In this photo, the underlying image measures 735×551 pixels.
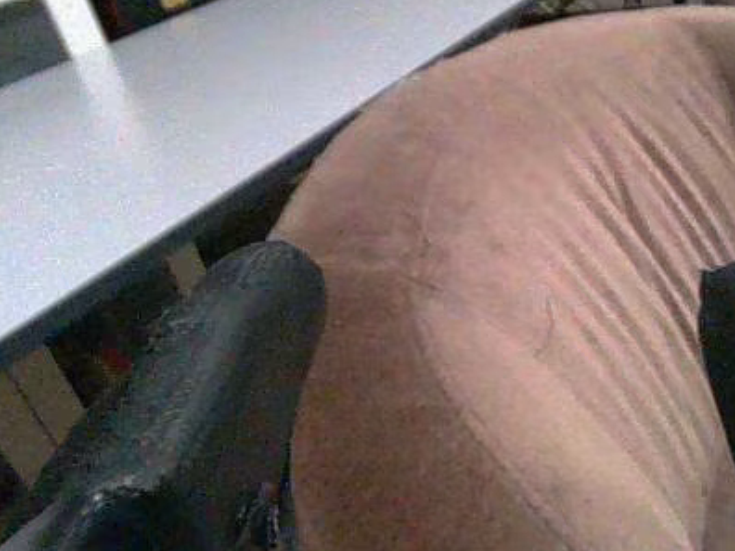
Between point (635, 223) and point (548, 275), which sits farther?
point (635, 223)

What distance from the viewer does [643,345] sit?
0.536 metres

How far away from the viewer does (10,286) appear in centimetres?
48.9

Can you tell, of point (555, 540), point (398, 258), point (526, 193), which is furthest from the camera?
point (526, 193)

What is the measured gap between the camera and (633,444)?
0.480 m

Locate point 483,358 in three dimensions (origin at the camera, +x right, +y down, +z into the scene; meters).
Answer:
(0.059, 0.042, 0.383)

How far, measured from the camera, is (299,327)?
0.095 meters

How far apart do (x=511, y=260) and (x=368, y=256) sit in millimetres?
96

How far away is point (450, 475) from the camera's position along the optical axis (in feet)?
1.043

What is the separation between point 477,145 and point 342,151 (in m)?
0.095

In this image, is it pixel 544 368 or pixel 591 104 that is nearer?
pixel 544 368

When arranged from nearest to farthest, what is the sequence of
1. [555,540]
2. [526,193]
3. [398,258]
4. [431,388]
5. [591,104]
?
1. [555,540]
2. [431,388]
3. [398,258]
4. [526,193]
5. [591,104]

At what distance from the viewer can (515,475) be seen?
1.035 ft

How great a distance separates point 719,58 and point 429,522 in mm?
575

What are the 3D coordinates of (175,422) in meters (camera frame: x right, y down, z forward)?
(-0.016, 0.012, 0.067)

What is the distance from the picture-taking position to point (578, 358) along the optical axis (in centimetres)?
46.5

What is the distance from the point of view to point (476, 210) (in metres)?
0.480

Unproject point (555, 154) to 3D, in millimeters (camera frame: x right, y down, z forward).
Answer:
(143, -91, 562)

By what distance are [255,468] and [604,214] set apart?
0.527 metres

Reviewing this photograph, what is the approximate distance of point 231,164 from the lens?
1.910 ft

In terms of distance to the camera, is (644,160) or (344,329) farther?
(644,160)

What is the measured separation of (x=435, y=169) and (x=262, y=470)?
430mm

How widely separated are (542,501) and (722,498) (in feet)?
1.288
